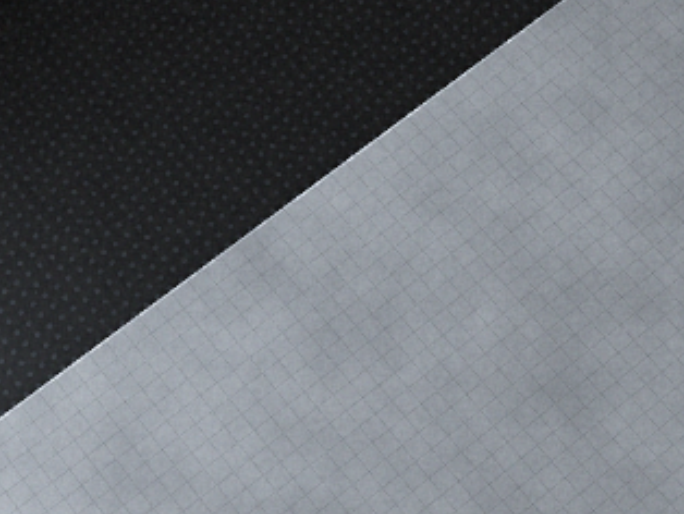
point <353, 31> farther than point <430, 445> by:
31 inches
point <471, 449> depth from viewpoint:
24 inches
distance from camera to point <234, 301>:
26 inches
